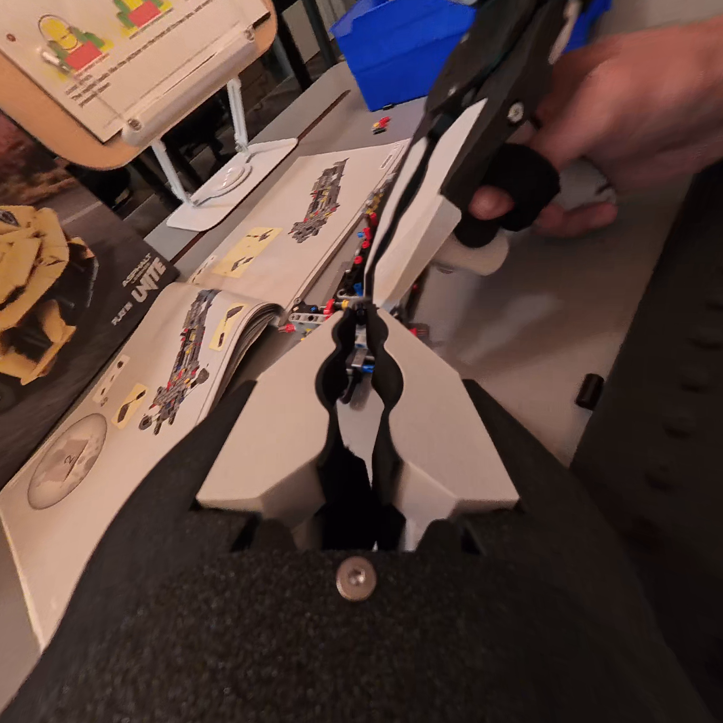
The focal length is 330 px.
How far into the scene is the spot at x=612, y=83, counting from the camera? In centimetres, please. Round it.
13 cm
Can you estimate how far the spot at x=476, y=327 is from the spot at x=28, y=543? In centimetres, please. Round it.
37 cm
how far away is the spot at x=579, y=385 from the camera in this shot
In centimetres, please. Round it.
17 cm
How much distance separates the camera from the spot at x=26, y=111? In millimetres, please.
318 mm
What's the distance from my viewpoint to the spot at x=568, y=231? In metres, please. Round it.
0.18 m
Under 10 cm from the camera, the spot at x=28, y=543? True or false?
false
